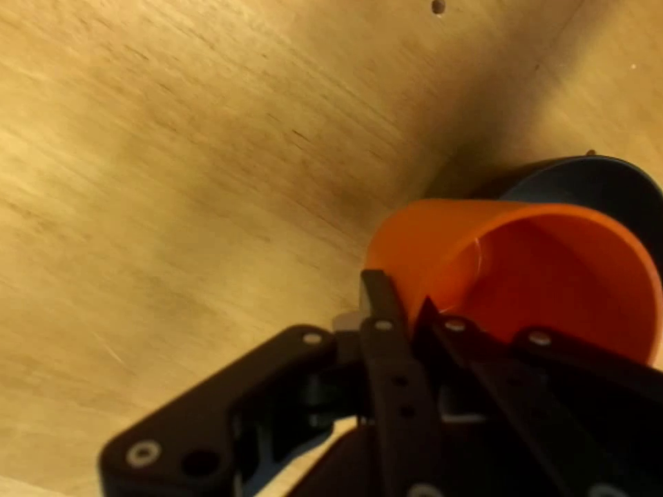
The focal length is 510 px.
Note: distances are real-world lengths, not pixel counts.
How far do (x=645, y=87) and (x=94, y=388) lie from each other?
0.416m

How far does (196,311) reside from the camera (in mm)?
304

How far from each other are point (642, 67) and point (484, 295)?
0.790ft

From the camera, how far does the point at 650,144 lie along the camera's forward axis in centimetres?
38.4

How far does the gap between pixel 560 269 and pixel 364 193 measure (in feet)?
0.459

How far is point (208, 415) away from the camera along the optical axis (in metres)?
0.093

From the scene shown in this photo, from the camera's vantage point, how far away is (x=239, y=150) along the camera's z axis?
28.6cm

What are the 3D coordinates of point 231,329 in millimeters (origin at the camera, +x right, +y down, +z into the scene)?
(-63, 51, 314)

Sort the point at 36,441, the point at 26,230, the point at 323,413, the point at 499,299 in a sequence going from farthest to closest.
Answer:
the point at 36,441
the point at 26,230
the point at 499,299
the point at 323,413

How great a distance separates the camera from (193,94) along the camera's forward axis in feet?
0.886

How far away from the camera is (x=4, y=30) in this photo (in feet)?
0.769

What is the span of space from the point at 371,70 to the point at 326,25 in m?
0.036

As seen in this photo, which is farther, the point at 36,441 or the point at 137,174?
the point at 36,441

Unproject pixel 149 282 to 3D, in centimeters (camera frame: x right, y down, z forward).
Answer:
(-10.6, 2.0, 28.9)

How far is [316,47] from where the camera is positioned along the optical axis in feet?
0.935

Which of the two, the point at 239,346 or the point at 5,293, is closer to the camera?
the point at 5,293

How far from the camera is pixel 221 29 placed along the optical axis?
266 millimetres

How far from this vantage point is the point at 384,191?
323 mm

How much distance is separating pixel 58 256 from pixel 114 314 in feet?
0.148

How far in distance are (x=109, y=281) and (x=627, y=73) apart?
36.4cm

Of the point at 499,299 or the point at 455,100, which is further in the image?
the point at 455,100

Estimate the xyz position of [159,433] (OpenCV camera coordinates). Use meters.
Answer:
(-0.030, 0.033, 0.087)

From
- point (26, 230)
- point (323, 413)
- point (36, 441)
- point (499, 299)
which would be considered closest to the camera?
point (323, 413)
